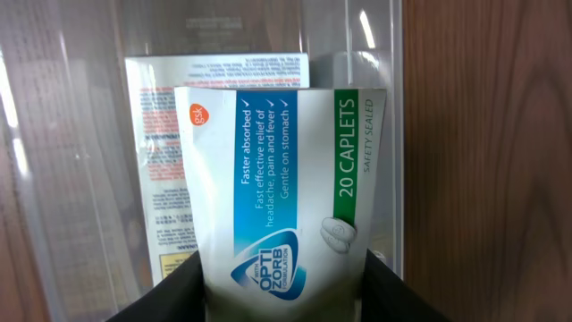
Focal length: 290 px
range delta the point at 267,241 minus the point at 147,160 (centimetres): -10.0
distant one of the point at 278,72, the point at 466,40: point at 466,40
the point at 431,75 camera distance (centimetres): 22.5
